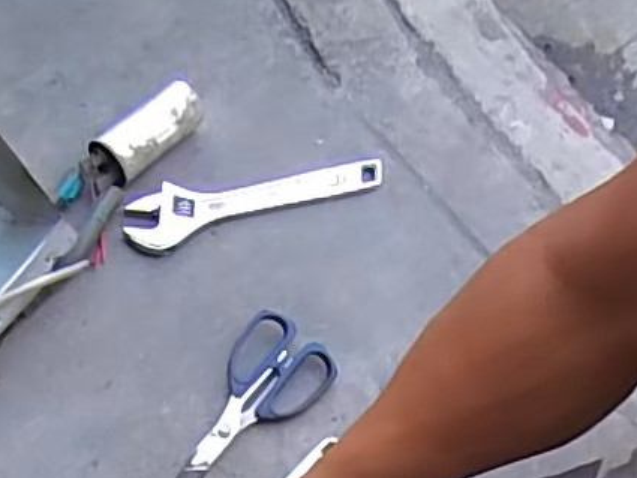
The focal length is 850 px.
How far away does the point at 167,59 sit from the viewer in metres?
0.80

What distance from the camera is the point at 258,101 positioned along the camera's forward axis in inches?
32.57

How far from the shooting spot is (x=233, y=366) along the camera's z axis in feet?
2.22

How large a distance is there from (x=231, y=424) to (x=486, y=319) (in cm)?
27.1

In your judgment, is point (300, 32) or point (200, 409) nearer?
point (200, 409)

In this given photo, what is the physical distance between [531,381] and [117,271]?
376mm

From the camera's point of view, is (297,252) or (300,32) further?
(300,32)

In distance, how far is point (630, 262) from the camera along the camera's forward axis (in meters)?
0.40

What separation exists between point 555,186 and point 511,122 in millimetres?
82

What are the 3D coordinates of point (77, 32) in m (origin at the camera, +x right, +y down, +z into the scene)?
(-0.223, -0.188, 0.785)

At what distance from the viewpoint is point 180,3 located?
2.711 ft

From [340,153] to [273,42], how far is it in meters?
0.13

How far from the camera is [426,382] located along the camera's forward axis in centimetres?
47.7

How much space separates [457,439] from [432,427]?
0.052ft

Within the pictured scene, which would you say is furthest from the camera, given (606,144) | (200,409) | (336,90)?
(606,144)

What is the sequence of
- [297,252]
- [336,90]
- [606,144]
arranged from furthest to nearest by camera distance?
[606,144]
[336,90]
[297,252]

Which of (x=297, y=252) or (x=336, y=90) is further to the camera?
(x=336, y=90)

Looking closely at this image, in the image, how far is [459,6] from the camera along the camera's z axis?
3.155 feet

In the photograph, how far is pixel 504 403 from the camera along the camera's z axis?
18.23 inches

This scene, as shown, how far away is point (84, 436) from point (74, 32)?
14.88 inches

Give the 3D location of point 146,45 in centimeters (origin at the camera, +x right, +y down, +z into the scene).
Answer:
(-16.2, -17.7, 80.3)

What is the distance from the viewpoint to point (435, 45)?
927mm

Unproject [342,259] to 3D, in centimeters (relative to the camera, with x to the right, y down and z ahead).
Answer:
(1.9, 2.0, 75.7)
